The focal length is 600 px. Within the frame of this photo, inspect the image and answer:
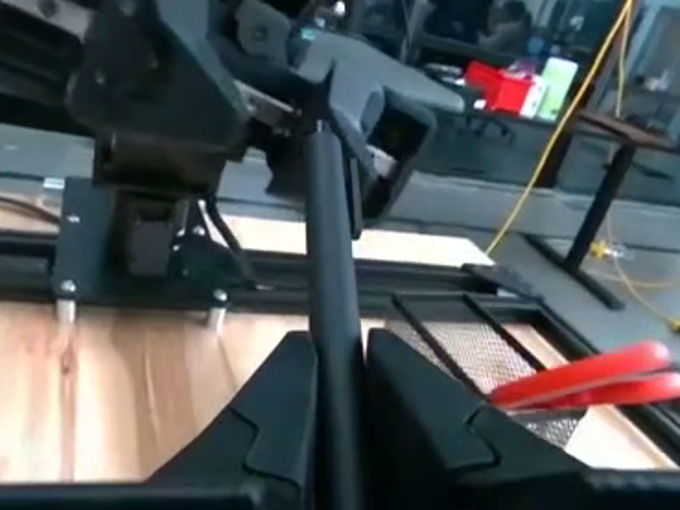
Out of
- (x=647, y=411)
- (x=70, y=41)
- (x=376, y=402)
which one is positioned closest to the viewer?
(x=376, y=402)

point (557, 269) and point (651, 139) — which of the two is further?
point (557, 269)

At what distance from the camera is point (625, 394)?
23.4cm

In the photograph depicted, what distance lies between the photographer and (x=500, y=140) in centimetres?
385.5

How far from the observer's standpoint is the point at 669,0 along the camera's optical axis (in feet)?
13.652

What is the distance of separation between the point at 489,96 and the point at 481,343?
2.023 metres

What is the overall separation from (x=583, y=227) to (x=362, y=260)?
297.9cm

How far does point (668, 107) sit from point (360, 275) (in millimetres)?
4795

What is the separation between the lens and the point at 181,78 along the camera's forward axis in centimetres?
18.7

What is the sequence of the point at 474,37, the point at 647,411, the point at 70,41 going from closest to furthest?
the point at 70,41, the point at 647,411, the point at 474,37

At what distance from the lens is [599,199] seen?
318.0 cm

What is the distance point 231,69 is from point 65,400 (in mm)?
223

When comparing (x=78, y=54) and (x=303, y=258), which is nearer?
(x=78, y=54)

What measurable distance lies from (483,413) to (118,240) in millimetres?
389

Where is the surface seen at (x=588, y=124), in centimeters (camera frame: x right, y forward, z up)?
(105.7, 265.9, 56.2)

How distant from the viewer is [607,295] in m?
3.094

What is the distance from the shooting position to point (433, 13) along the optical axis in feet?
11.824

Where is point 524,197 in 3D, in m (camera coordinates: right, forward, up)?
(1.146, 3.875, 0.360)

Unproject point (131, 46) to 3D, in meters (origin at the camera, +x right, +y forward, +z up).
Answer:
(-0.067, 0.185, 0.067)

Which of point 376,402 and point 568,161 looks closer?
point 376,402

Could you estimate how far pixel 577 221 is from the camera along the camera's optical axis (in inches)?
155.39

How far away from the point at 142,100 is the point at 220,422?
0.148 meters

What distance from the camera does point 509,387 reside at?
0.885ft
